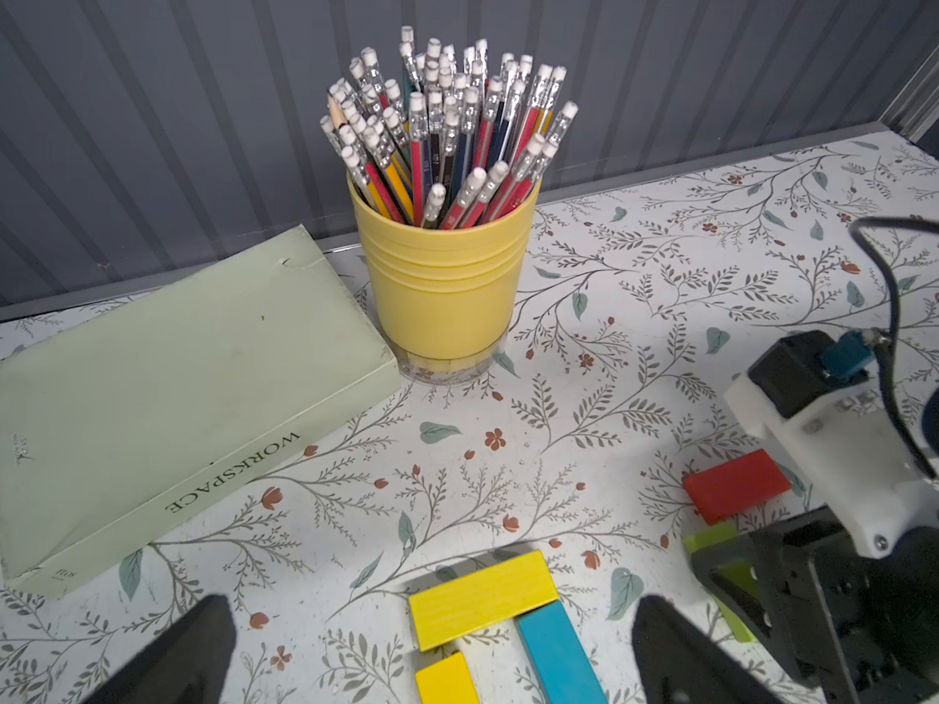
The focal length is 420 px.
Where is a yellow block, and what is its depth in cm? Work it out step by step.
Position in the image: (500, 592)
Opposite edges: (414, 625), (550, 573)
Span in pixels = sqrt((550 - 414)^2 + (625 - 573)^2) = 146 px
Real span ≈ 8.9 cm
Distance from the camera = focal length * real span / span in pixels = 420 * 8.9 / 146 = 25.6 cm
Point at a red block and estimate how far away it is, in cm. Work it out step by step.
Position in the image: (742, 482)
Opposite edges: (694, 503), (777, 468)
Span in pixels = sqrt((777 - 694)^2 + (503 - 468)^2) = 90 px
Real span ≈ 6.5 cm
Distance from the camera = focal length * real span / span in pixels = 420 * 6.5 / 90 = 30.3 cm
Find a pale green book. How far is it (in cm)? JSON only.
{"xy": [148, 409], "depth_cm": 30.5}
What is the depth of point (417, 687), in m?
0.238
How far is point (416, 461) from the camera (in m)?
0.322
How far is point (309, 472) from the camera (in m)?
0.320
